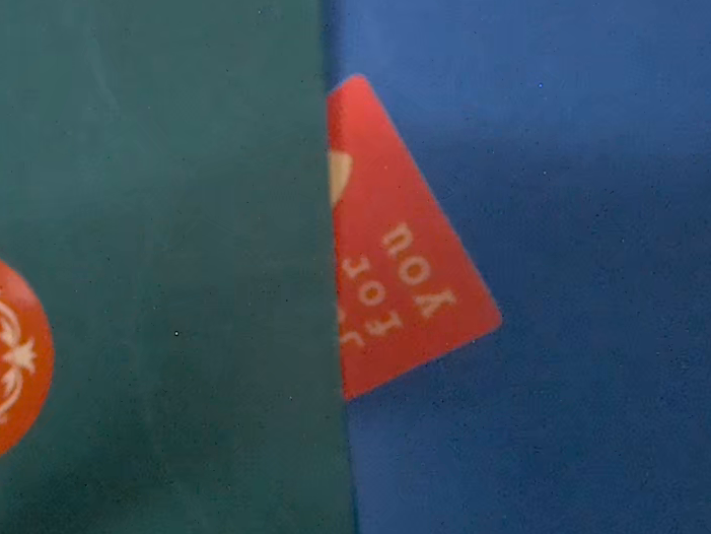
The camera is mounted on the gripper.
The estimated depth of point (143, 68) from the camera is 8.6cm.
Along the camera's viewing axis, point (183, 105) is 8.6cm out.
Point (198, 231) has a depth from the camera of 8.8cm.
As the crow flies, point (183, 105) to point (143, 68) is 0.7cm.
Point (236, 147) is at a depth of 8.9cm.
The estimated distance from point (128, 119) to point (236, 147) is 1.5cm.
